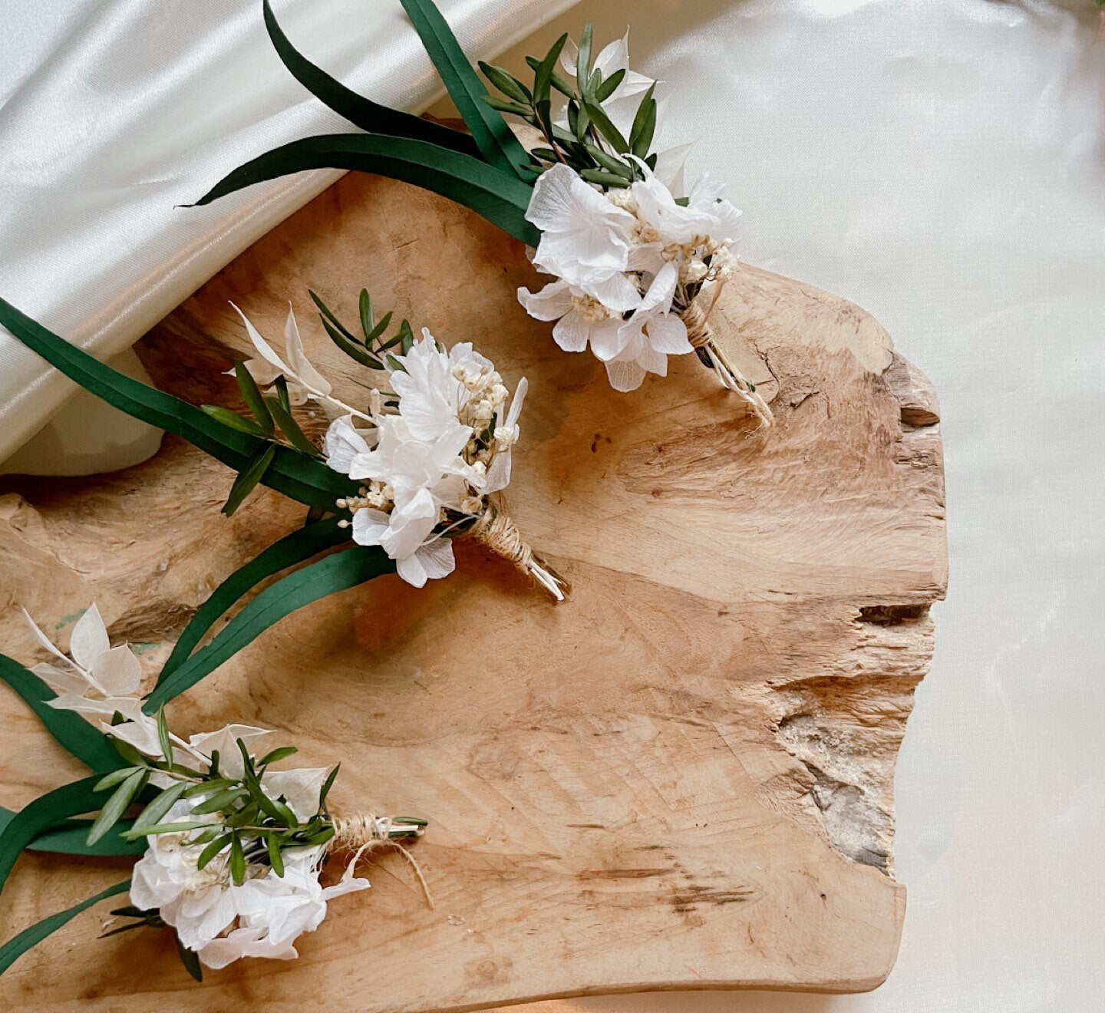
Operator: distance from camera to the green foliage sprig located at (584, 117), in inches? Leave out the unit.
Robot: 14.4
Operator: More than 9 inches between the camera and the boutonniere located at (404, 440)? (yes/no)
Robot: yes
Operator: i need the depth for the green leaf located at (398, 166)
Give it in inches. Leave out the unit.
Robot: 14.7
Operator: Give the depth of the surface at (470, 374) relative to the camera. Give it in inches. Leave out the unit.
Robot: 13.9
Operator: the depth at the surface at (166, 164), in inches? Leave out the unit.
Robot: 15.3
Operator: Is the surface at (699, 849) at less than 6 inches from the camera? (yes/no)
Robot: no
Operator: What's the range from the camera to the surface at (343, 377), in inches? Leave out the unit.
Robot: 15.5
Operator: How far would I have to move to get from the green foliage sprig located at (584, 117) to the green leaf located at (398, 166) in a straight line, in inches? Leave out the unit.
Robot: 2.1
